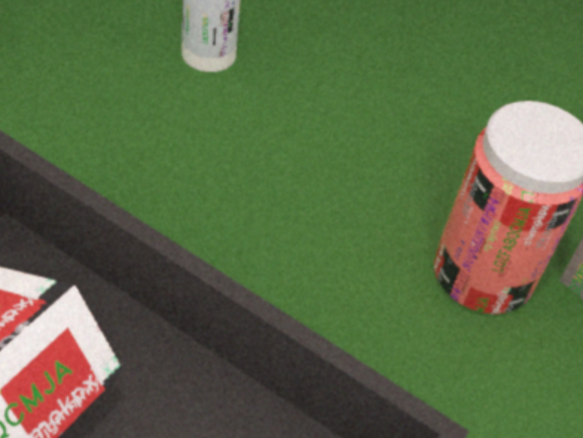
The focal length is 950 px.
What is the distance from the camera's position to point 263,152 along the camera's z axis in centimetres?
78.2

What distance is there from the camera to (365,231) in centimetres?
73.9

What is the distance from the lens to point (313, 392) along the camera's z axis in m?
0.604

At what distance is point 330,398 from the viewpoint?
0.595 meters

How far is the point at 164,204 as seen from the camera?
0.735 metres

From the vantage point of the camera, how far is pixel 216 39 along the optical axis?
812 mm

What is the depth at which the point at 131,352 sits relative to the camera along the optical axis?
0.644 m

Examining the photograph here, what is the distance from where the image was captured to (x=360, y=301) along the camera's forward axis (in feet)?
2.281
